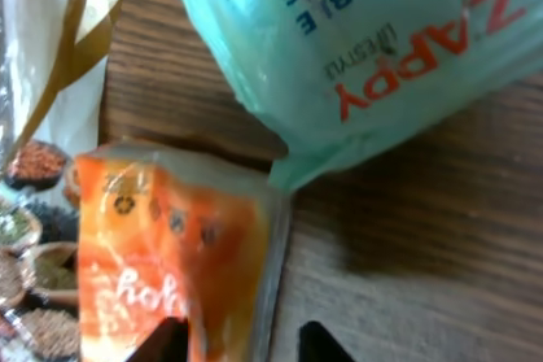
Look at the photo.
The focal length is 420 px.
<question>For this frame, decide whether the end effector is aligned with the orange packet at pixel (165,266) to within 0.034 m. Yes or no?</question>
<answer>yes</answer>
